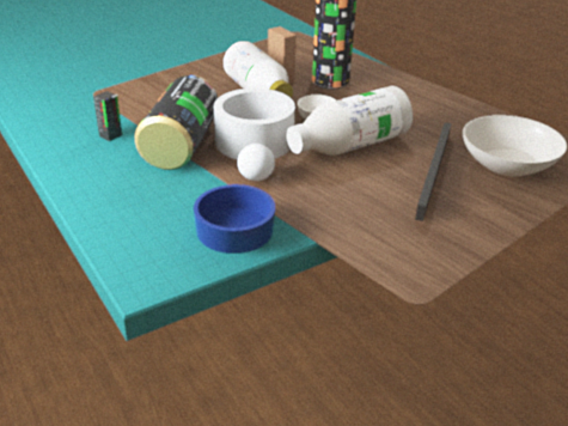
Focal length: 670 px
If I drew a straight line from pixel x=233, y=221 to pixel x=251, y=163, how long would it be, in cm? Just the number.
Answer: 8
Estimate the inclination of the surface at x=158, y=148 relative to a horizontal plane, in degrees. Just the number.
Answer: 90
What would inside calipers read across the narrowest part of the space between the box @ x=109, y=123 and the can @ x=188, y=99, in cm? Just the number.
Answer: 4
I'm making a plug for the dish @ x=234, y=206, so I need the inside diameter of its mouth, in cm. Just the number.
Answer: 7
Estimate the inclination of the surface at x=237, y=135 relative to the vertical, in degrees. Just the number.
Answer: 0
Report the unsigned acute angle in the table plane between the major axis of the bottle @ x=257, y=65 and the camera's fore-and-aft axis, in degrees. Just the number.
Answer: 29
